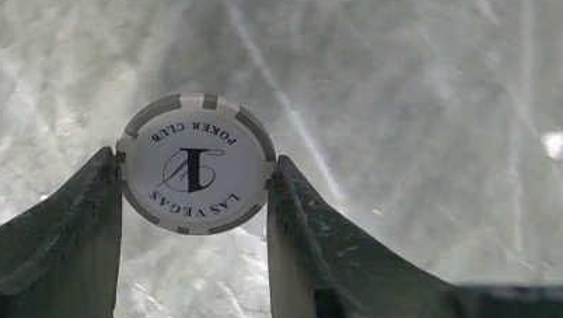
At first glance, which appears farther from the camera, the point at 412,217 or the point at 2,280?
the point at 412,217

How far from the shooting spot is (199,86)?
205mm

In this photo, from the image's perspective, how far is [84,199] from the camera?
0.352 feet

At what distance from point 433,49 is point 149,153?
0.114m

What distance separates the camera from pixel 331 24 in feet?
0.677

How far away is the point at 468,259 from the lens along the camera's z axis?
0.777 ft

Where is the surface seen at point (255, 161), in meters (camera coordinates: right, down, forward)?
(-0.007, 0.000, 0.151)

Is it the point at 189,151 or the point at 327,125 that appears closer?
the point at 189,151

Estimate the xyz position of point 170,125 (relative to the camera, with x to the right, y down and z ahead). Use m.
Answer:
(-0.027, -0.008, 0.144)

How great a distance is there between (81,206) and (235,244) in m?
0.122

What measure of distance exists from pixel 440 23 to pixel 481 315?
18.9cm

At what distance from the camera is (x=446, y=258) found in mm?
235

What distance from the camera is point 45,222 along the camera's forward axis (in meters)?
0.096

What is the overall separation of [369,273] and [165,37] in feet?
0.459

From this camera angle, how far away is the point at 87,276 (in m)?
0.097

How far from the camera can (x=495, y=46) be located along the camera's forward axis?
0.710 feet

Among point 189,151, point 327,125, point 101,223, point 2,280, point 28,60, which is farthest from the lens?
point 327,125

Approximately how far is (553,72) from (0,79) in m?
0.193

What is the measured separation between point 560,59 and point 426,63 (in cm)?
4.9

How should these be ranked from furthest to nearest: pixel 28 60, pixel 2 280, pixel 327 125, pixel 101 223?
pixel 327 125 > pixel 28 60 > pixel 101 223 > pixel 2 280

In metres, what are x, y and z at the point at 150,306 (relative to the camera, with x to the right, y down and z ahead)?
(-0.048, 0.053, 0.224)

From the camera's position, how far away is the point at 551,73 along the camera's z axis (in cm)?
22.2

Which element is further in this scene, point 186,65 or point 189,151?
point 186,65
